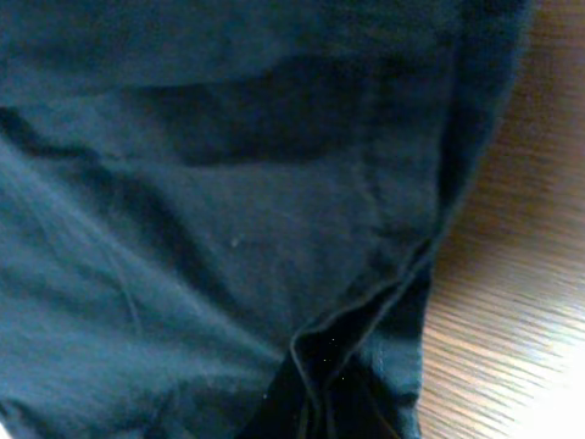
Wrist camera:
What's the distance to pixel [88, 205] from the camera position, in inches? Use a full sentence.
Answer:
Relative to the camera, pixel [88, 205] sits at a depth of 5.2 inches.
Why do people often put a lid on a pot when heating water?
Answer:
A lid keeps the heat in, so the water boils faster.
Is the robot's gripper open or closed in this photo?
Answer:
Can't tell; it isn't clearly visible
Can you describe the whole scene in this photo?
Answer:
A dark blue piece of fabric with folds, creases and stitched seams fills most of the view. Along the right side, a brown wood-grained surface shows, with a bright patch in the lower right corner. The picture is close up and somewhat blurry.
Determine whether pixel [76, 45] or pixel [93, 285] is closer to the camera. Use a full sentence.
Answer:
Of pixel [93, 285] and pixel [76, 45], the one nearer the lens is pixel [76, 45].
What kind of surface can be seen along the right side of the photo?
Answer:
It is a brown surface with a wood-like grain.
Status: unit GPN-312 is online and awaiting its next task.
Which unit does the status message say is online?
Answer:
GPN-312
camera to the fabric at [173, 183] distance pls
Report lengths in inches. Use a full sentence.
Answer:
The range from the camera to the fabric at [173, 183] is 4.5 inches.
